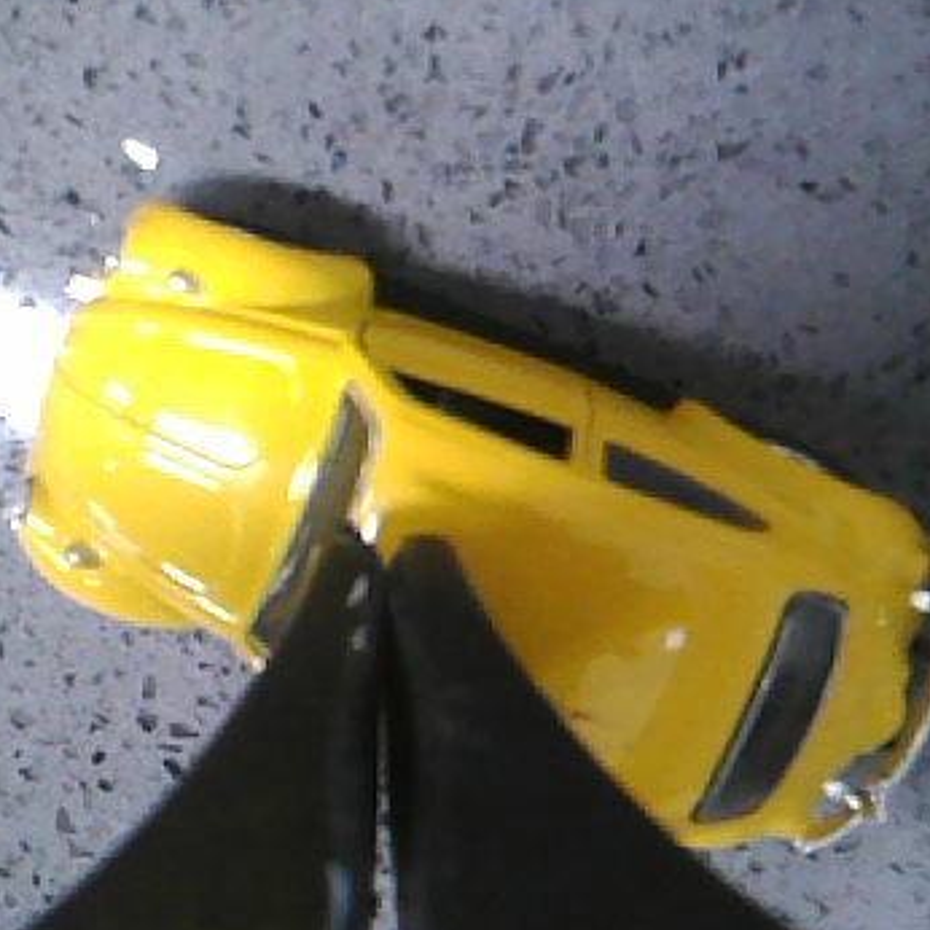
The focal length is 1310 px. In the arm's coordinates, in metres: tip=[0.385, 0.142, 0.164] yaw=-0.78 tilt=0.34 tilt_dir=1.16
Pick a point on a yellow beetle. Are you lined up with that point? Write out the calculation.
Yellow beetle: at (743, 622)
Spot straight below the gripper: (438, 517)
Error right in the picture: about 0.033 m
Error up in the picture: about -0.003 m
Picture right, in the arm's axes = (cos(yaw), sin(yaw)) = (cos(-0.78), sin(-0.78)) = (0.711, -0.703)
Picture up, in the arm's axes = (-sin(yaw), cos(yaw)) = (0.703, 0.711)
Move = error right * picture right + error up * picture up = 0.033 * (0.711, -0.703) + (-0.003) * (0.703, 0.711) = (0.021, -0.025) m
Goal = tip + move = (0.385, 0.142) + (0.021, -0.025) = (0.406, 0.117) m
Distance to move = sqrt(0.021^2 + (-0.025)^2) = 0.033 m
Lined up (within 0.02 m)? 0.033 >= 0.02, so no
